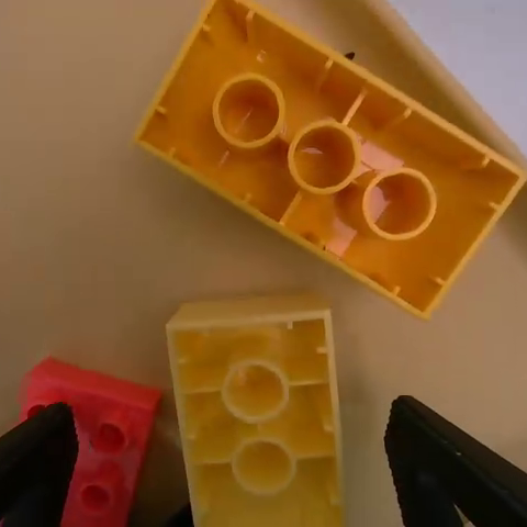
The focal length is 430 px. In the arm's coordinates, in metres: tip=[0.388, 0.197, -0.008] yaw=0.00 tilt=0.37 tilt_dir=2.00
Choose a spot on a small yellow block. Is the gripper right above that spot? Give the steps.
Small yellow block: at (256, 412)
Going straight down, the gripper lands at: (232, 423)
Offset right in the picture ≈ 0.007 m
Offset up in the picture ≈ 0.008 m
Picture right, in the arm's axes = (cos(yaw), sin(yaw)) = (cos(0.00), sin(0.00)) = (1.000, 0.000)
Picture up, in the arm's axes = (-sin(yaw), cos(yaw)) = (0.000, 1.000)
Move = offset right × picture right + offset up × picture up = 0.007 × (1.000, 0.000) + 0.008 × (0.000, 1.000) = (0.007, 0.008) m
New position = tip + move = (0.388, 0.197) + (0.007, 0.008) = (0.395, 0.205) m
Length of the move = √(0.007² + 0.008²) = 0.011 m
Lined up (within 0.02 m)? 0.011 < 0.02, so yes
